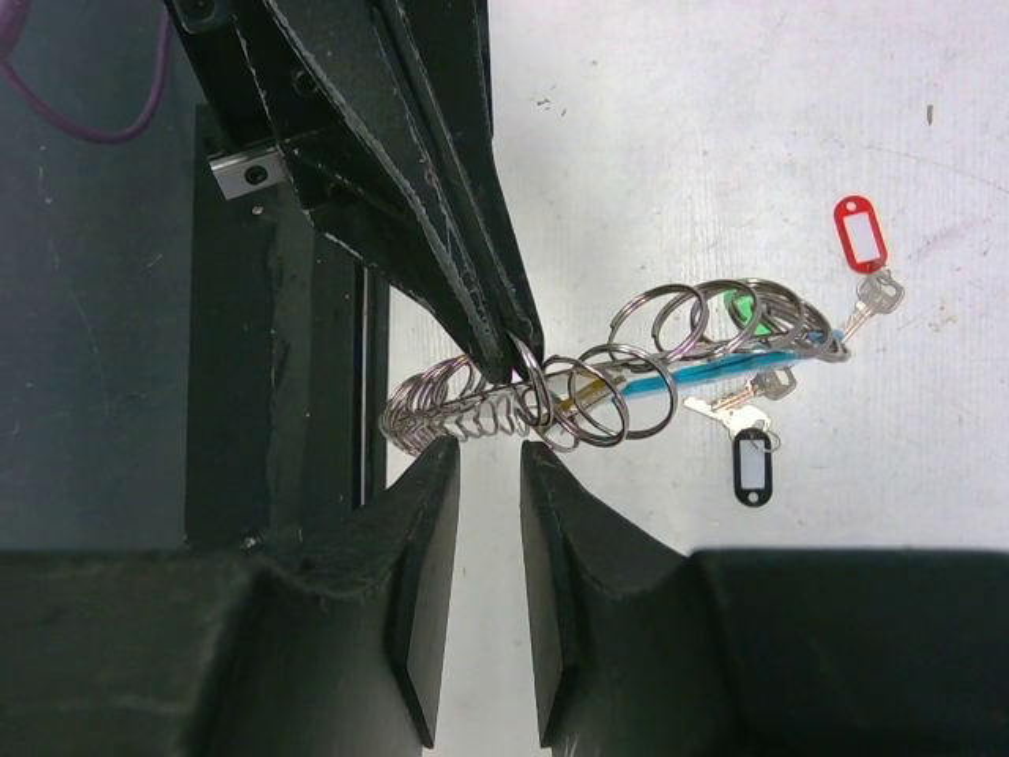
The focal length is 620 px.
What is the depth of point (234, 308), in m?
0.460
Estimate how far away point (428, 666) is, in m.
0.085
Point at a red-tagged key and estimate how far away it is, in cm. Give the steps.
Position in the image: (856, 221)
Edges: (847, 197), (872, 272)
Size in pixels = sqrt((872 - 847)^2 + (272 - 197)^2) = 79 px
Actual size ≈ 4.9 cm
Distance from the camera = focal length * actual size / size in pixels = 620 * 4.9 / 79 = 38.5 cm
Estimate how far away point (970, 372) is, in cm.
36.2
